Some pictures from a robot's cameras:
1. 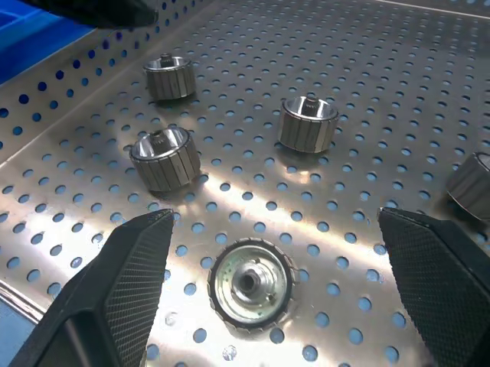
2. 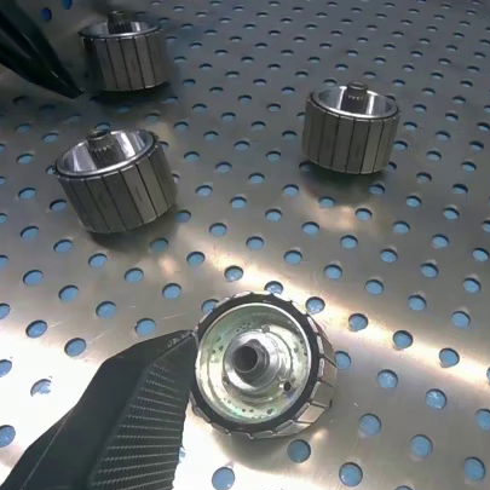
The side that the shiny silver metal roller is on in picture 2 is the right.
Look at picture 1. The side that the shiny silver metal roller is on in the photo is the left.
